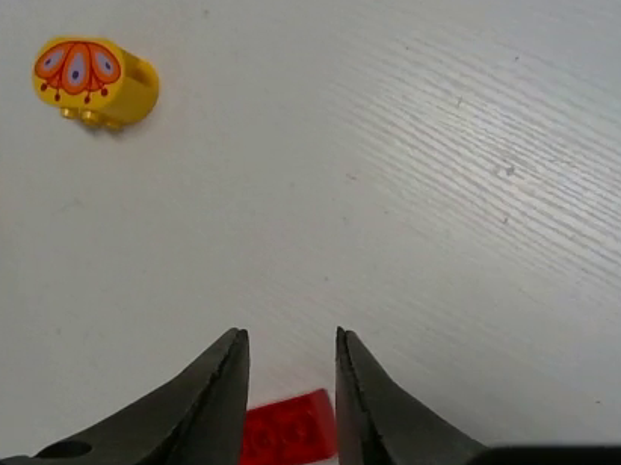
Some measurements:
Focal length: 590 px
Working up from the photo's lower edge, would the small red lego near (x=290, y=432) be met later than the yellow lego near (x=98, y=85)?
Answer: no
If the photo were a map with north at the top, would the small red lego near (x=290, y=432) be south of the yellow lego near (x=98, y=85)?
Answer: yes
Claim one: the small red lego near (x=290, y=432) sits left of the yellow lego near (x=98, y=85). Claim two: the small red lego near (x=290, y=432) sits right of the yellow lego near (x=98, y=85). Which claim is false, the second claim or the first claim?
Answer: the first claim
